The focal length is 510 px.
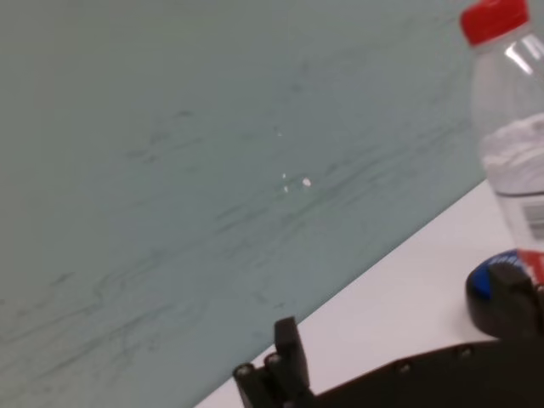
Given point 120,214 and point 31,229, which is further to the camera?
point 120,214

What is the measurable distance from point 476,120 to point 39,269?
34.2 centimetres

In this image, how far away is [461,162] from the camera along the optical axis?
2.167 feet

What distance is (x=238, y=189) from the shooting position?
1.644ft

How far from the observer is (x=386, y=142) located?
59.5 centimetres

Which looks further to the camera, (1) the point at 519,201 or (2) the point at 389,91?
(2) the point at 389,91

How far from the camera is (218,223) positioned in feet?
1.612

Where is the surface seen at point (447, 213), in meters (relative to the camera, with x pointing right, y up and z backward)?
(0.208, 0.000, -0.631)

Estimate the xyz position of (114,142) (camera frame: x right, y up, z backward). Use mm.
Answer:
(-140, 61, -440)

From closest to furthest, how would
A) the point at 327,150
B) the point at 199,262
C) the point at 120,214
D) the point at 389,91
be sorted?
the point at 120,214, the point at 199,262, the point at 327,150, the point at 389,91

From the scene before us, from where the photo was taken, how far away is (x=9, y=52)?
0.397 m

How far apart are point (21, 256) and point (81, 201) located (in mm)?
62

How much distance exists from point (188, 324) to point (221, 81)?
232 millimetres

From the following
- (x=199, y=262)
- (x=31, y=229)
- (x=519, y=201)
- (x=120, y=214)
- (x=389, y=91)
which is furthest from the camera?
(x=389, y=91)

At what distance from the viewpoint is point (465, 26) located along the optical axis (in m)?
0.268

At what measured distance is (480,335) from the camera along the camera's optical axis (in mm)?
388

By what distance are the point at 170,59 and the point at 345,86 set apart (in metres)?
0.199

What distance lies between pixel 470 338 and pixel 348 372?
9.9 cm

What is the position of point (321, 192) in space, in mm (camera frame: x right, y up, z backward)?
(47, 23, -551)

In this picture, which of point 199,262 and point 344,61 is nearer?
point 199,262

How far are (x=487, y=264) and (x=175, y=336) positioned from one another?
0.278 m

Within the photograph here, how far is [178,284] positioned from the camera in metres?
0.472

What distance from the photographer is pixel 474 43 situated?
0.269m
